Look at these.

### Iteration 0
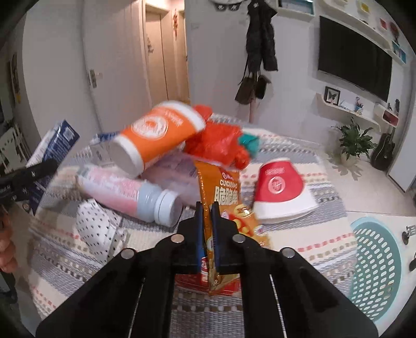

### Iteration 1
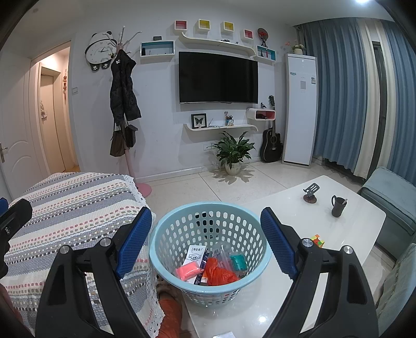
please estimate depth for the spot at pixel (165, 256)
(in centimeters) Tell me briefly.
It's 32.9 cm away.
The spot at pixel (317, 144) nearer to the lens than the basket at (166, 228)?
No.
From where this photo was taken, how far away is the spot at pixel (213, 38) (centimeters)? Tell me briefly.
I'd estimate 152.6 cm.
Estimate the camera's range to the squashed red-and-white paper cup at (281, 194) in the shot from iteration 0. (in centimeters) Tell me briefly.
Depth: 17.6 cm.
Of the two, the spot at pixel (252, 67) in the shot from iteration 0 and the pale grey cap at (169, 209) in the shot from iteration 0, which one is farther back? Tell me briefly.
The spot at pixel (252, 67) in the shot from iteration 0 is the farther one.
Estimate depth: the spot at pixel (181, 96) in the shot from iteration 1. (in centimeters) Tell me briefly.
Roughly 162.9 cm.
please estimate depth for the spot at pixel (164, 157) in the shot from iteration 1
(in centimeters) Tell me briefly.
Around 188.0 cm.
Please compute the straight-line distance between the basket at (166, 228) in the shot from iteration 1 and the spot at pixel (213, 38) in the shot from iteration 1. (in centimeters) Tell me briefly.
About 214.8 cm apart.
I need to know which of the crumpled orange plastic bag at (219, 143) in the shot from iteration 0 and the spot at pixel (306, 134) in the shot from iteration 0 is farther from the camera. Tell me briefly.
The spot at pixel (306, 134) in the shot from iteration 0 is the farther one.
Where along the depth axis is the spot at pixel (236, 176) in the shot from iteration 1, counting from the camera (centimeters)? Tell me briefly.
Depth: 197.7 cm.
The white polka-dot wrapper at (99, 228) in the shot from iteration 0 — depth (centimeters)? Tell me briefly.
Approximately 14.2 cm.
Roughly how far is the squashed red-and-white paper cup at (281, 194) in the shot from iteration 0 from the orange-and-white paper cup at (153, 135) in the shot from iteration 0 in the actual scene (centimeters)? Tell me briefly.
Roughly 16.3 cm in a straight line.
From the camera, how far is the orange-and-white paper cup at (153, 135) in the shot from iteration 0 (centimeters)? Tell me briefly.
The orange-and-white paper cup at (153, 135) in the shot from iteration 0 sits about 17.0 cm away.
